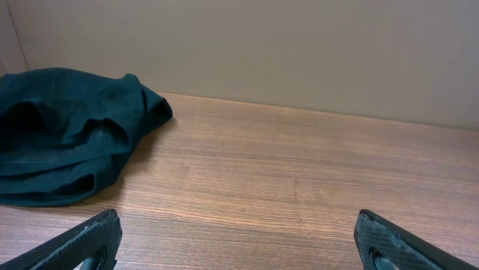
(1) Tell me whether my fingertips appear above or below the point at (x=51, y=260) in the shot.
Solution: above
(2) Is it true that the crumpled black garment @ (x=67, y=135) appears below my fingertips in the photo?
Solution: no
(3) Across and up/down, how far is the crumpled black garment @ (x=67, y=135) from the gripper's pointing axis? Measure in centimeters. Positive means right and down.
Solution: (-25.5, 8.5)
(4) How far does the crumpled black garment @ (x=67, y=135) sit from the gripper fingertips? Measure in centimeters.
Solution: 36.6
